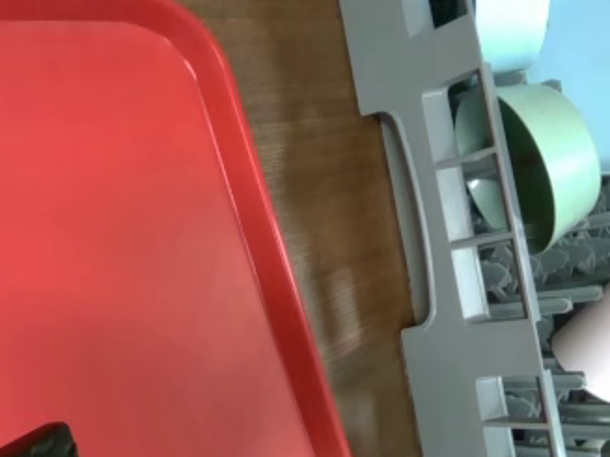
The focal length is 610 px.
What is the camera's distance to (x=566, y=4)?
0.451 metres

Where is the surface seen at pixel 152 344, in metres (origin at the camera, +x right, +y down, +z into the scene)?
(-0.073, 0.056, 0.303)

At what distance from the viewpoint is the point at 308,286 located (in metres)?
0.371

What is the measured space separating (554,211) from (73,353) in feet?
0.890

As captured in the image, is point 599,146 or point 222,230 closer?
point 222,230

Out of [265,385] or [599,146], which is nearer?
[265,385]

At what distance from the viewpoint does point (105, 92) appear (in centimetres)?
31.1

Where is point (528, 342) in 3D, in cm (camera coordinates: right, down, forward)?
(13.1, 6.6, 33.9)

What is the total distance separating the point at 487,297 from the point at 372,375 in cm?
9.0

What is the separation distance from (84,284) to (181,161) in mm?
82

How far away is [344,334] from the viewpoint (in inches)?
14.99

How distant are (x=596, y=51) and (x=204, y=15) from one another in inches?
11.61

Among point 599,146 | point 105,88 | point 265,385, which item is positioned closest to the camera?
point 105,88

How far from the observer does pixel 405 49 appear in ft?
1.270

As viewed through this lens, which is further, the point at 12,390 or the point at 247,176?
the point at 247,176

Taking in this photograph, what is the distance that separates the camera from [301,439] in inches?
13.60

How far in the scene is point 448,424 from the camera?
1.259 ft

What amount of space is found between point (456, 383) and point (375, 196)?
0.137 meters

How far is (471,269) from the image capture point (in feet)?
1.222

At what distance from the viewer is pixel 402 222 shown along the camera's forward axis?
423 mm

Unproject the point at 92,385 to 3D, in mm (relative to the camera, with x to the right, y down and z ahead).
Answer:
(-94, 71, 283)

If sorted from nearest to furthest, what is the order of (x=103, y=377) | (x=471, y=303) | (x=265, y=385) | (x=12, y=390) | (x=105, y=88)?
(x=12, y=390) → (x=103, y=377) → (x=105, y=88) → (x=265, y=385) → (x=471, y=303)

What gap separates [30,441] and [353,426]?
30.6 centimetres
